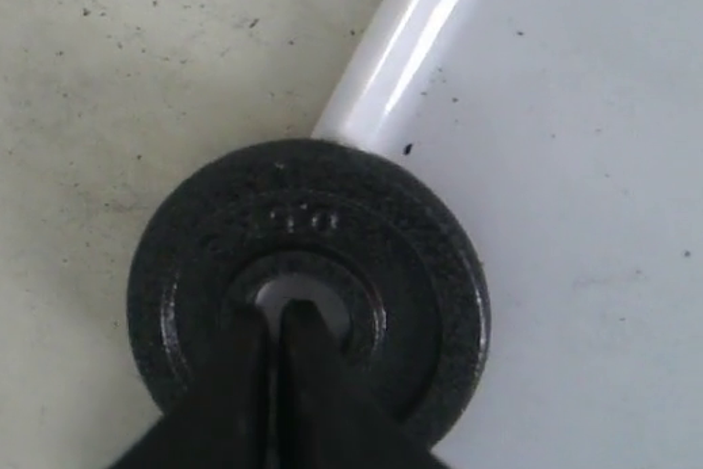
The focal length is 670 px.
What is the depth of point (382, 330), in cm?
16.5
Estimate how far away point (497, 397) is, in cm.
17.7
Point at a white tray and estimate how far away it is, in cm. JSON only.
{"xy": [602, 119], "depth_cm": 16.2}
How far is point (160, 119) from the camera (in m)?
0.198
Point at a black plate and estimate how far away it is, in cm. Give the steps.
Location: (385, 243)
Opposite edges: (132, 260), (490, 308)
Apparent size = √((490 − 132)² + (308 − 260)²) = 361 px
True size ≈ 9.0 cm
Distance from the camera = focal length × true size / apparent size = 670 × 9.0 / 361 = 16.7 cm
